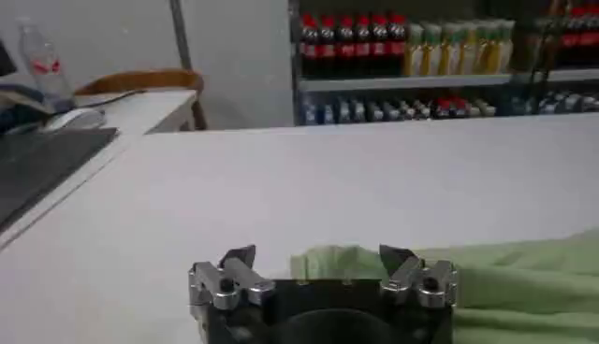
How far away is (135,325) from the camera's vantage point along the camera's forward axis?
0.243m

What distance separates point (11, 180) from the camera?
450mm

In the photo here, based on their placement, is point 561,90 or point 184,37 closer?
point 561,90

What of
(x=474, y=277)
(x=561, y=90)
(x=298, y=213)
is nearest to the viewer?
(x=474, y=277)

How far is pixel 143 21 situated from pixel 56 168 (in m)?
1.549

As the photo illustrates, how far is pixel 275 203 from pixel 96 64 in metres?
1.949

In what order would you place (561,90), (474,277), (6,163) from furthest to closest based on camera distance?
(561,90), (6,163), (474,277)

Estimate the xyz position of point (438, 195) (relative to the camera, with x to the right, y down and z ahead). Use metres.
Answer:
(0.174, 0.025, 0.388)

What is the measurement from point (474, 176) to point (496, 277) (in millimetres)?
213

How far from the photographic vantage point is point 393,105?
1483 millimetres

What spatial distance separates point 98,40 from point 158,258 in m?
1.937

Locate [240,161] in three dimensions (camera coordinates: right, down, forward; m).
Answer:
(-0.098, -0.024, 0.501)

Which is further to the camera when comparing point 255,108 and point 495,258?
point 255,108

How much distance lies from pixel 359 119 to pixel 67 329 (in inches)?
49.84

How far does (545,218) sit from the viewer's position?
33.9 centimetres

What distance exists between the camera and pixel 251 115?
6.380 ft

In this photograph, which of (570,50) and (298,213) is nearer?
(298,213)

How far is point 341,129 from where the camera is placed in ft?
1.988

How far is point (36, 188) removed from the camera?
1.404 ft

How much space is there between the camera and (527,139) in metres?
0.530

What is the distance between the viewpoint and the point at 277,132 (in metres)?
0.608

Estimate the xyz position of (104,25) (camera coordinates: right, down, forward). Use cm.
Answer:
(-108.7, -83.4, 169.8)

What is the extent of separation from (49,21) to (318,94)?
5.061 ft
